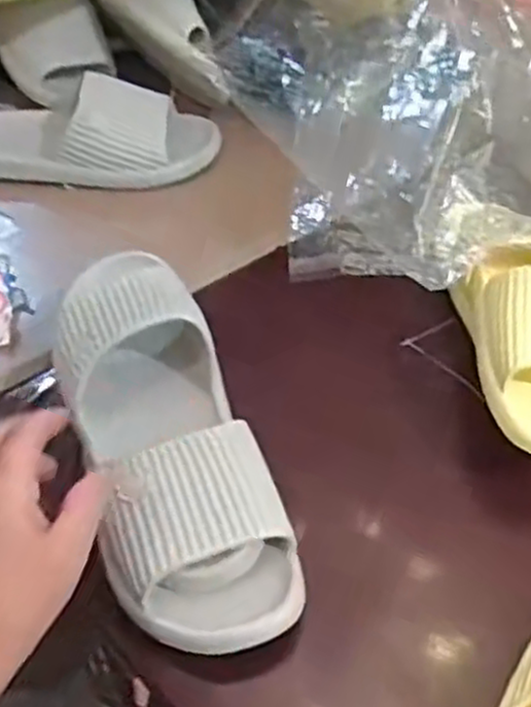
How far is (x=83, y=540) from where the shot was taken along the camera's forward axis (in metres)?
0.401

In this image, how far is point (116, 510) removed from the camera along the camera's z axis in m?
0.456

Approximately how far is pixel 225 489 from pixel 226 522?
0.020m

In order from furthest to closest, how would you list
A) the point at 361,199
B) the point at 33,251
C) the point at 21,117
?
the point at 21,117 → the point at 33,251 → the point at 361,199

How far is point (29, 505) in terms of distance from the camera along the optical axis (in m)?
0.398

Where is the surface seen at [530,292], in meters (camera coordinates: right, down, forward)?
(0.181, -0.041, 0.529)

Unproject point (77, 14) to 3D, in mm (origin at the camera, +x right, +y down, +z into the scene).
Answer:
(-190, -342, 810)

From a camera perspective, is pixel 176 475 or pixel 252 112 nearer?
pixel 176 475

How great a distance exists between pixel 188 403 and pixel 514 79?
392 mm

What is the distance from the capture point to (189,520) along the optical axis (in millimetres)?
455

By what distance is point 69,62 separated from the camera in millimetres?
813

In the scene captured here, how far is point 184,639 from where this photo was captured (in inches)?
17.09

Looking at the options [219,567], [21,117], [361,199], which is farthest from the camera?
[21,117]

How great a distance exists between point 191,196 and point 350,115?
18.0 centimetres

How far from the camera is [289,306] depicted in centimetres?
68.9

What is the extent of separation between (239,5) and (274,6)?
1.37 inches

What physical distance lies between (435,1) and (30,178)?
0.399 meters

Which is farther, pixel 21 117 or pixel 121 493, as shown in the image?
pixel 21 117

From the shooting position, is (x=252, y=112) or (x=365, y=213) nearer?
(x=365, y=213)

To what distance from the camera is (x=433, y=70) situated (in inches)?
25.95

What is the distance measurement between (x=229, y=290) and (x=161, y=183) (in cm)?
14.5

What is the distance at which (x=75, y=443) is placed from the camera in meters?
0.494

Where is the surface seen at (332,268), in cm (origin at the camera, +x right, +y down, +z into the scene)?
(5.2, -6.6, 60.3)
